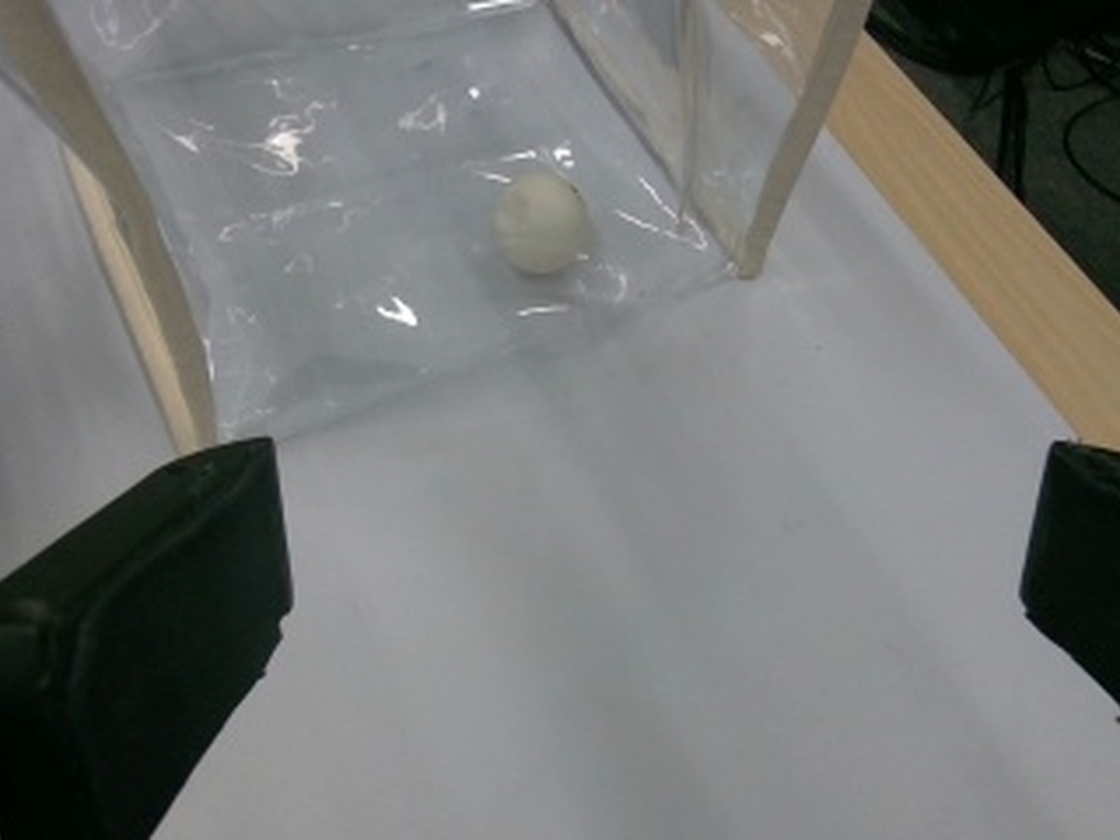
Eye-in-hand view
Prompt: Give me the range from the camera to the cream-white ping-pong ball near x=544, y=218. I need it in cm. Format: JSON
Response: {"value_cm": 33.7}

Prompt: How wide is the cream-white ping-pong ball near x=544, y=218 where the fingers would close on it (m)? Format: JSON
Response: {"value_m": 0.042}

